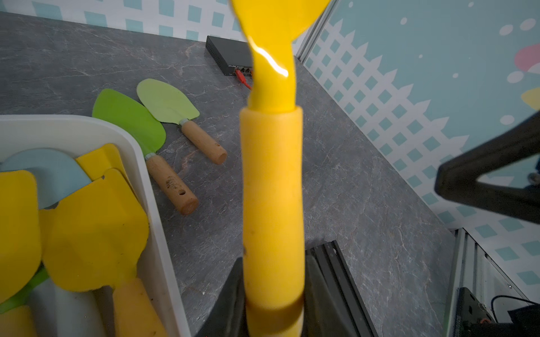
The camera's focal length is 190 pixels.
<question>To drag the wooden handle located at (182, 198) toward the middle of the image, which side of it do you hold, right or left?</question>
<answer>Right.</answer>
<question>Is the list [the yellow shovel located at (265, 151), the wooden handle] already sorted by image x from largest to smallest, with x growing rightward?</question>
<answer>Yes.</answer>
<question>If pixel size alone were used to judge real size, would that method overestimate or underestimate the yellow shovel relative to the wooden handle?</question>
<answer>Overestimate.</answer>
